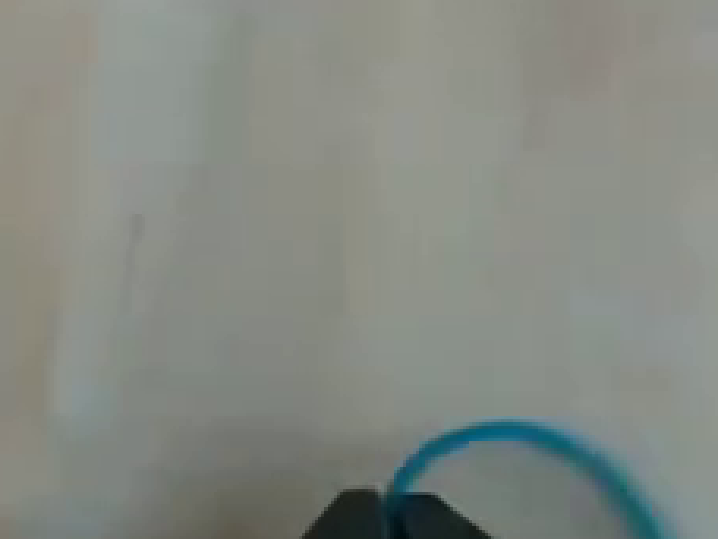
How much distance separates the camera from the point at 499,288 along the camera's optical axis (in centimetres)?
12.7

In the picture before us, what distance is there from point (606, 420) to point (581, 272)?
19 mm

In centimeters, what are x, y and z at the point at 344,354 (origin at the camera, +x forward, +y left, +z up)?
(12.2, 0.2, -1.0)

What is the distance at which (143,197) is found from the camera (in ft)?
0.408

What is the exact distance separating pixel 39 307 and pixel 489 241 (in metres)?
0.055

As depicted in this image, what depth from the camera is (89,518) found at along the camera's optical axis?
111mm

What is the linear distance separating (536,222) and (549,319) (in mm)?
13

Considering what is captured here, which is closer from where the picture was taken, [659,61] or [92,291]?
[92,291]

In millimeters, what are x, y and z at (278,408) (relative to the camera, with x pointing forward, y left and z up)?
(118, 9, -16)

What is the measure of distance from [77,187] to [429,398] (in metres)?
0.049

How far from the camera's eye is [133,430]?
0.377 ft

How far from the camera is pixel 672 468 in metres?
0.123

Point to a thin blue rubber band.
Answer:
(562, 486)

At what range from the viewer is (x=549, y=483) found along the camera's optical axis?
12.0 centimetres

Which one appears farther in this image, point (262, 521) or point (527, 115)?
point (527, 115)

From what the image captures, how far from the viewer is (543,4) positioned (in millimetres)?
142

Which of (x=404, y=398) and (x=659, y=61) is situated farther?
(x=659, y=61)

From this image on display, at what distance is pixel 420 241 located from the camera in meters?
0.128
